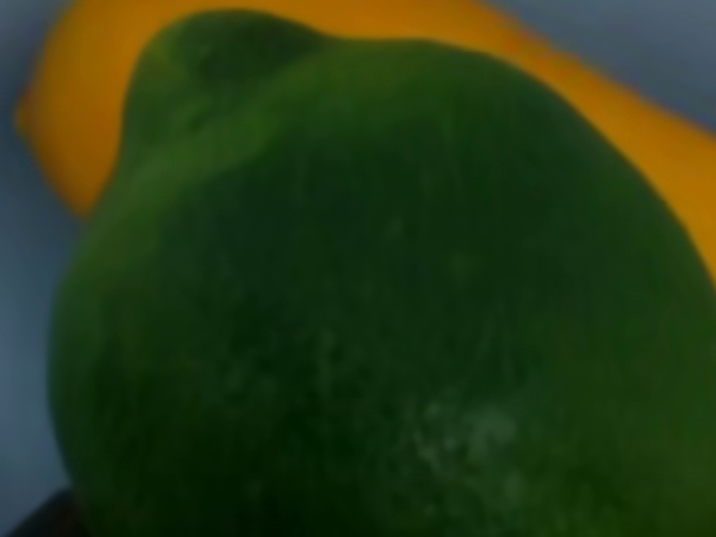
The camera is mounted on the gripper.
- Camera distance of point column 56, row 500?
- Approx. 11.4 cm.
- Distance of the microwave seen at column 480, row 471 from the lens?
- Not found.
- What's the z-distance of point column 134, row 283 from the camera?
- Approx. 9.5 cm.
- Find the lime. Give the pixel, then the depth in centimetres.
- column 421, row 402, 8.6 cm
